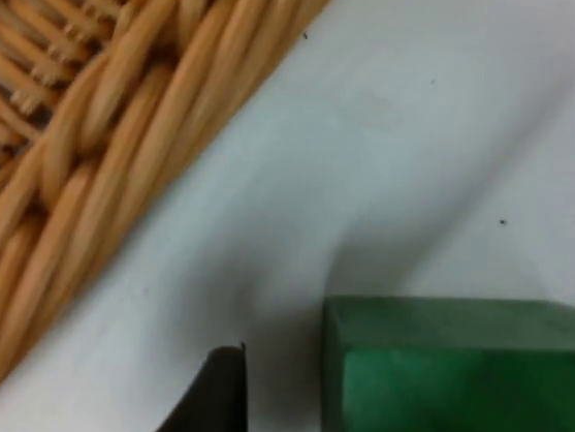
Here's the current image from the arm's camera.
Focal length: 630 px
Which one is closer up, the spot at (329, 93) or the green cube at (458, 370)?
the green cube at (458, 370)

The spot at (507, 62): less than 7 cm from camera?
no

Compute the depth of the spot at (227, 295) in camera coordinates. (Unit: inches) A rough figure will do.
about 5 in

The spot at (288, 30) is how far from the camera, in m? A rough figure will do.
about 0.07 m

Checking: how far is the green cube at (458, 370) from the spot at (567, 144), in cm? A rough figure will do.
about 7 cm

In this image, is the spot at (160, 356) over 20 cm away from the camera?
no

